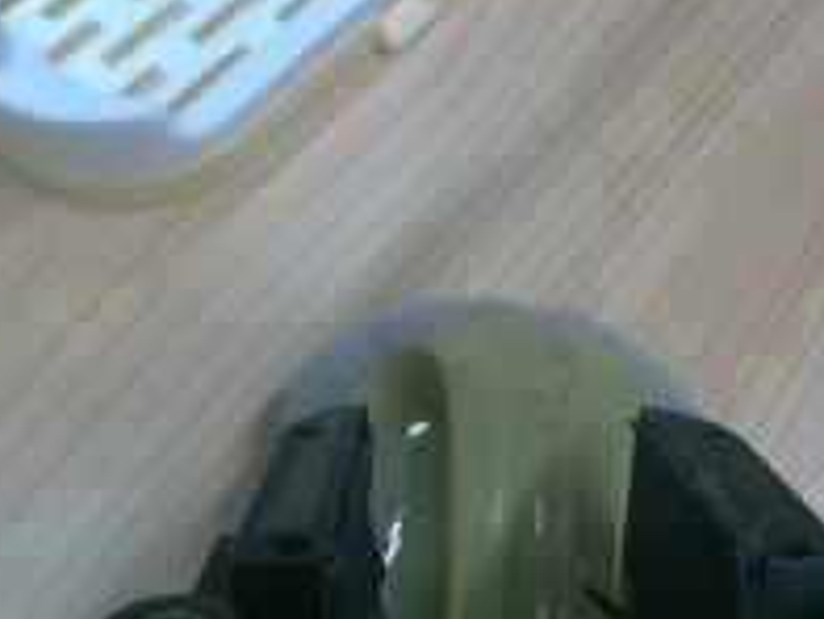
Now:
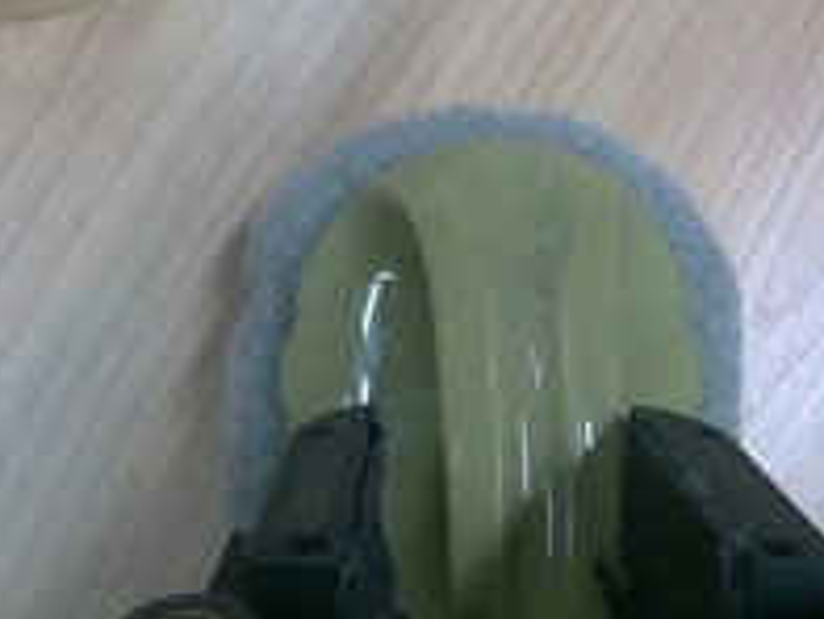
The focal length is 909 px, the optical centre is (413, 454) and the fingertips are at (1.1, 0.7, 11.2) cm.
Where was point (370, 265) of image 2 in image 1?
[401, 417]
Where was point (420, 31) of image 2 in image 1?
[452, 248]
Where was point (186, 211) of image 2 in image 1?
[231, 372]
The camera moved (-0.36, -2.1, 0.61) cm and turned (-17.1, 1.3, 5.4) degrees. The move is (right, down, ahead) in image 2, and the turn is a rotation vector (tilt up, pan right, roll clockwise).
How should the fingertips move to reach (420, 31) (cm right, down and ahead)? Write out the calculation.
Match in image 1: (452, 248)
Lens distortion: small
Corrected for the turn = (452, 248) rotated by (17.1, -1.3, -5.4) degrees = (399, -70)
Disparity in y = -70 - 31 = -101 px
Pixels from centre = -70 - 454 = -524 px
Depth = (focal length * move down - pixels from centre * move ahead) / disparity = (909 * (-2.1) - (-524) * 0.61) / (-101) = (-1908.9 - (-319.64)) / (-101) = -1589.26 / (-101) = 15.7 cm
Right of the camera = (x - centre x) * depth / focal length = (420 - 413) * 15.7 / 909 = 0.1 cm
Down from the camera = (y - centre y) * depth / focal length = (31 - 454) * 15.7 / 909 = -7.3 cm
From the fingertips = (right, down, depth) - fingertips = (0.1, -7.3, 15.7) - (1.1, 0.7, 11.2) = (-1.0, -8.0, 4.5) cm
Would closing now pinch that exact spot? no
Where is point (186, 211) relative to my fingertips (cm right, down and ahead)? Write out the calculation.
Match in image 1: (231, 372)
Lens distortion: small
Corrected for the turn = (231, 372) rotated by (17.1, -1.3, -5.4) degrees = (174, 102)
Disparity in y = 102 - 211 = -109 px
Pixels from centre = 102 - 454 = -352 px
Depth = (focal length * move down - pixels from centre * move ahead) / disparity = (909 * (-2.1) - (-352) * 0.61) / (-109) = (-1908.9 - (-214.72)) / (-109) = -1694.18 / (-109) = 15.5 cm
Right of the camera = (x - centre x) * depth / focal length = (186 - 413) * 15.5 / 909 = -3.9 cm
Down from the camera = (y - centre y) * depth / focal length = (211 - 454) * 15.5 / 909 = -4.1 cm
From the fingertips = (right, down, depth) - fingertips = (-3.9, -4.1, 15.5) - (1.1, 0.7, 11.2) = (-5.0, -4.8, 4.3) cm
Would closing now pinch that exact spot? no
